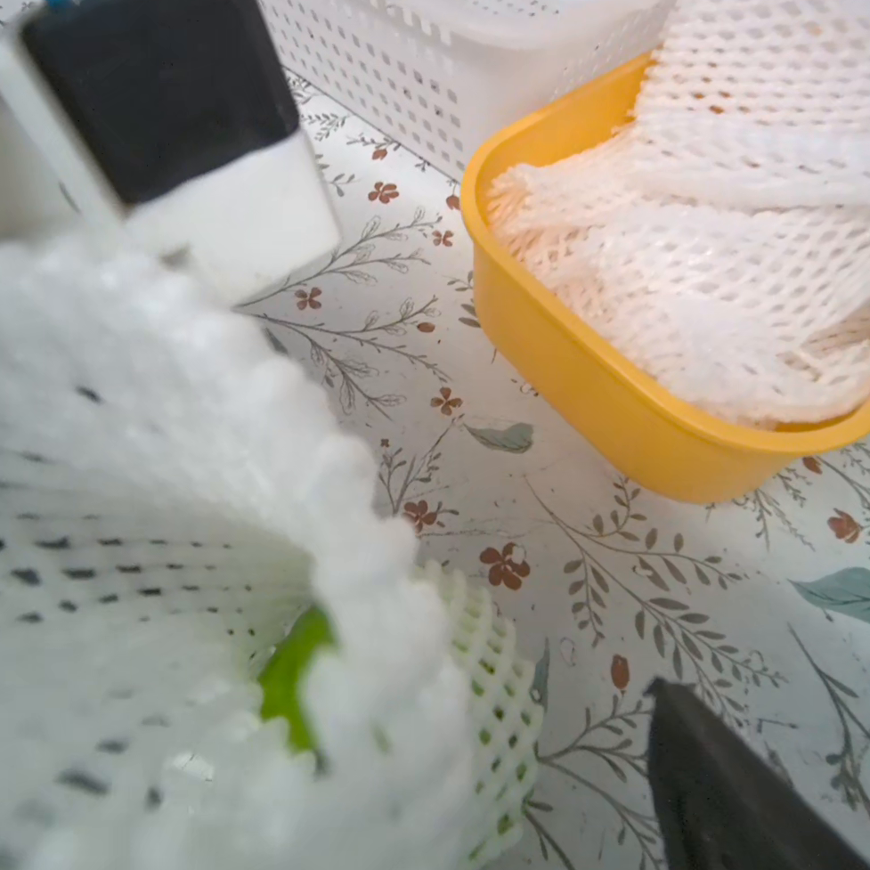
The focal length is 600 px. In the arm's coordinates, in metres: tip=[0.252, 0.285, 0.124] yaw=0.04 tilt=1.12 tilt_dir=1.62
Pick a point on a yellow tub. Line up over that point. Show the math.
Yellow tub: at (577, 377)
Going straight down, the gripper lands at: (416, 796)
Error right in the image ≈ 0.059 m
Error up in the image ≈ 0.116 m
Image right, in the arm's axes = (cos(yaw), sin(yaw)) = (cos(0.04), sin(0.04)) = (0.999, 0.040)
Image up, in the arm's axes = (-sin(yaw), cos(yaw)) = (-0.040, 0.999)
Move = error right · image right + error up · image up = 0.059 · (0.999, 0.040) + 0.116 · (-0.040, 0.999) = (0.054, 0.118) m
Target = tip + move = (0.252, 0.285) + (0.054, 0.118) = (0.306, 0.403) m
Distance to move = √(0.054² + 0.118²) = 0.130 m
Already lined up (within 0.02 m)? 0.130 ≥ 0.02, so no
